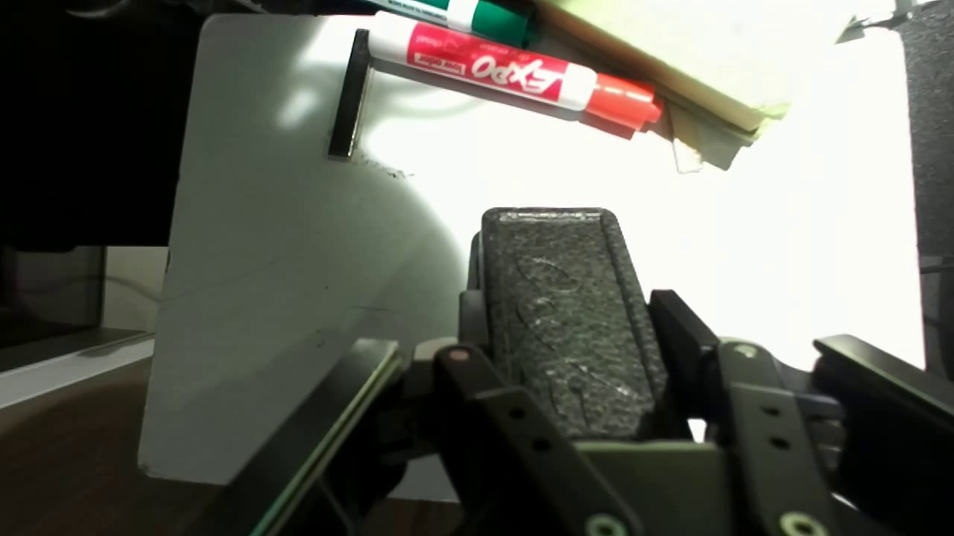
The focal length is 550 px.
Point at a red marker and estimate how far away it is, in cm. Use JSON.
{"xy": [514, 71], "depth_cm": 21.6}
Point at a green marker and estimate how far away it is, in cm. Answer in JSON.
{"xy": [501, 21], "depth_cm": 21.4}
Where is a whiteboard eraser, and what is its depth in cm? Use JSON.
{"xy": [555, 269], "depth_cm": 16.7}
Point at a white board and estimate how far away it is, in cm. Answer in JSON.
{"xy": [261, 321], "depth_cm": 22.8}
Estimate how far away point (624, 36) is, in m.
0.198
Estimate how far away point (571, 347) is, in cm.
14.7
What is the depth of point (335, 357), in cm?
22.2
